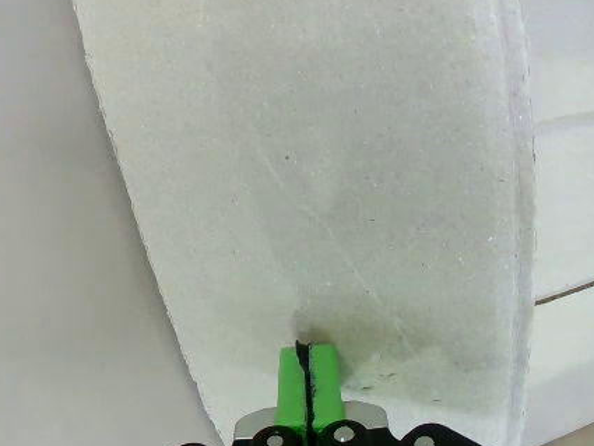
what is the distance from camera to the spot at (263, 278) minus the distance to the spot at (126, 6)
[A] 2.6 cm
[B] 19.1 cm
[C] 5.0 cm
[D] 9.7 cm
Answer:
[A] 2.6 cm
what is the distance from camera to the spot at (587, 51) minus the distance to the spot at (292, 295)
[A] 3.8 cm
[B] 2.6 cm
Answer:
[A] 3.8 cm
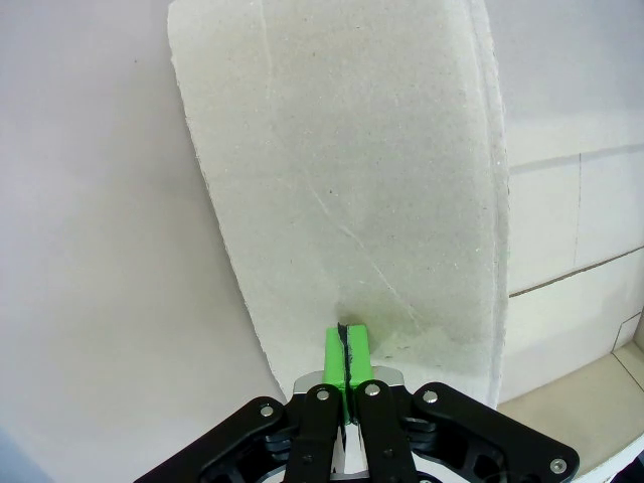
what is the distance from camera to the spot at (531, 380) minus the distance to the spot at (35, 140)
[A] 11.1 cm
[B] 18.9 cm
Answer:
[A] 11.1 cm
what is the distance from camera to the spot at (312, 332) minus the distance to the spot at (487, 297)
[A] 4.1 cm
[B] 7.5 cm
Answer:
[A] 4.1 cm
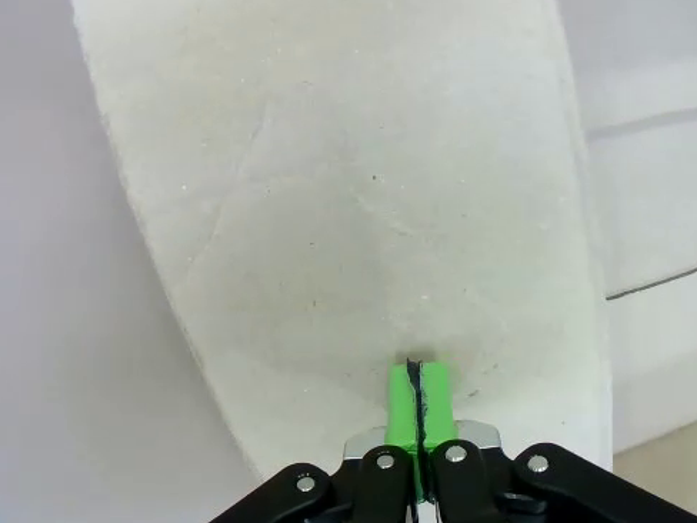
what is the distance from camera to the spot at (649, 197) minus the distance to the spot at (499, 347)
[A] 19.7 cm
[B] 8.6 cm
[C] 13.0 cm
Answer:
[B] 8.6 cm
